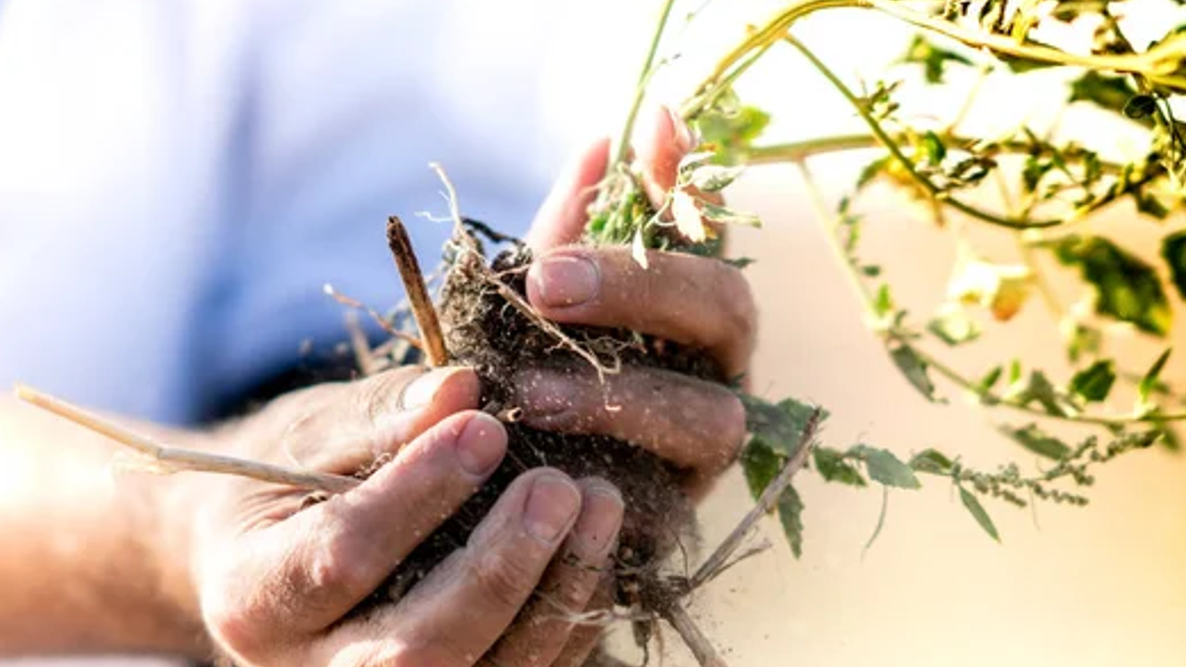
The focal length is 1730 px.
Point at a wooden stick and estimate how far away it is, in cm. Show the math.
Pixel: (183, 454)
Endpoints: (14, 390), (356, 486)
Size in the image = sqrt((356 - 14)**2 + (486 - 390)**2) = 355 px
Actual size ~ 9.0 cm
Distance from the camera = focal length * actual size / size in the image = 1730 * 9.0 / 355 = 43.9 cm
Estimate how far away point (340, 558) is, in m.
0.471
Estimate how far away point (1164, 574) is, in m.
0.590
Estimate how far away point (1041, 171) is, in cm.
53.1
